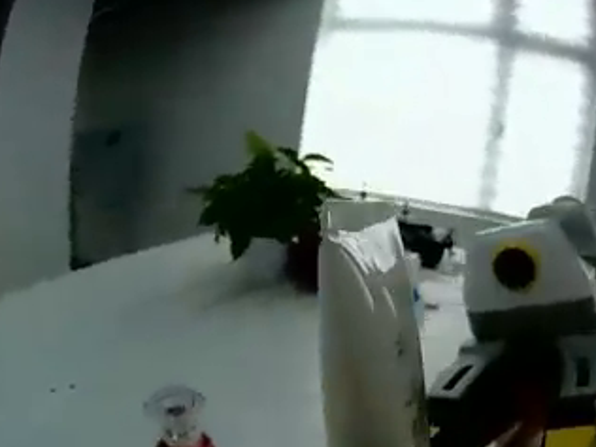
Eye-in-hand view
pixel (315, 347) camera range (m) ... 0.7
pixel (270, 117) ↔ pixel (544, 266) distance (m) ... 2.4
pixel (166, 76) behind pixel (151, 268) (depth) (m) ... 1.6
